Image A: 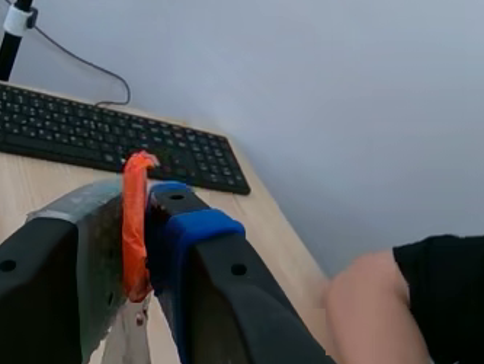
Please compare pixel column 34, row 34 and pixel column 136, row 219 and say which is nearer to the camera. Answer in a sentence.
In this photo, of pixel column 34, row 34 and pixel column 136, row 219, the one closer to the camera is pixel column 136, row 219.
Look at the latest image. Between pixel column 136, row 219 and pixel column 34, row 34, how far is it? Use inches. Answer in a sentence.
Pixel column 136, row 219 lies at a distance from pixel column 34, row 34 of about 35.2 inches.
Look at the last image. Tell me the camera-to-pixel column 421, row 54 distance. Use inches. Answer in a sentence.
The camera is separated from pixel column 421, row 54 by 30.6 inches.
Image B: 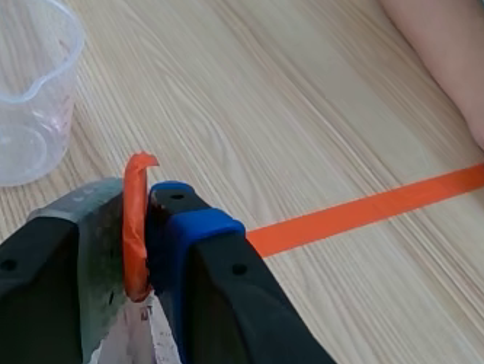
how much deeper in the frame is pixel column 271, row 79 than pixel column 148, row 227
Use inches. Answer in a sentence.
Subtracting the depth of pixel column 148, row 227 from that of pixel column 271, row 79 gives 13.7 inches.
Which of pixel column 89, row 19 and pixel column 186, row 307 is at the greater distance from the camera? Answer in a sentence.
Between pixel column 89, row 19 and pixel column 186, row 307, the one lying at greater depth is pixel column 89, row 19.
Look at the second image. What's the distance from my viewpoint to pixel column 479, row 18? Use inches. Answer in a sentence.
The z-distance from the camera to pixel column 479, row 18 is 19.9 inches.
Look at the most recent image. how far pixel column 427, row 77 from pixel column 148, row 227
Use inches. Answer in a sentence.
The distance of pixel column 427, row 77 from pixel column 148, row 227 is about 18.0 inches.
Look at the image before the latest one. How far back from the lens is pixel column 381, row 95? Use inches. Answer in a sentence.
The depth of pixel column 381, row 95 is 31.9 inches.
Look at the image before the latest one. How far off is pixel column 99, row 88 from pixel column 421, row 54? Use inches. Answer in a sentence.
From pixel column 421, row 54 to pixel column 99, row 88 it is 19.4 inches.
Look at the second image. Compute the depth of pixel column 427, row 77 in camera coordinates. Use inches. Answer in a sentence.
Seen from the camera, pixel column 427, row 77 lies at a depth of 20.6 inches.
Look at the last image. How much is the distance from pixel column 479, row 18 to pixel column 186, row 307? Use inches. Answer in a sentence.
Going straight from pixel column 479, row 18 to pixel column 186, row 307 covers 19.0 inches.
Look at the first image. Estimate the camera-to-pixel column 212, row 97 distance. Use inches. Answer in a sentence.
Pixel column 212, row 97 appears at a camera distance of 34.7 inches.
